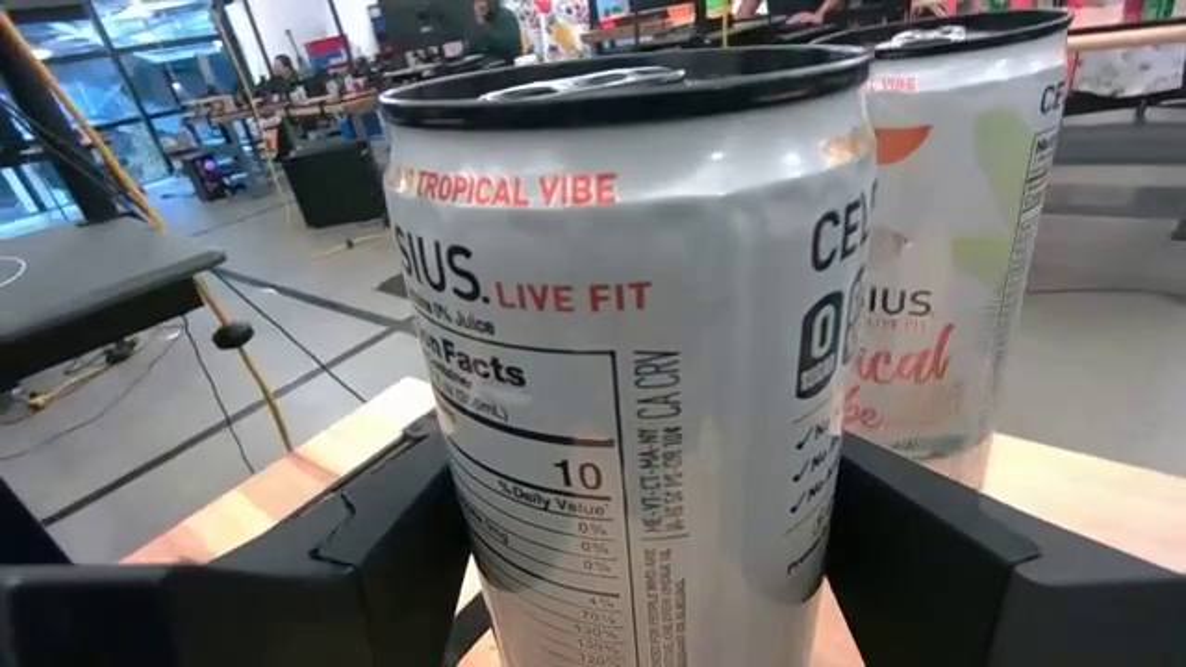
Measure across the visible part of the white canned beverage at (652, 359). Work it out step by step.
Real span ≈ 4.5 cm
Edge pixels: (429, 365), (850, 355)
Apparent span = √((850 - 429)² + (365 - 355)²) = 421 px
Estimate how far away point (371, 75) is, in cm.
455.9
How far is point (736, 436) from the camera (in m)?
0.06
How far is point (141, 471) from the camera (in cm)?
208.9
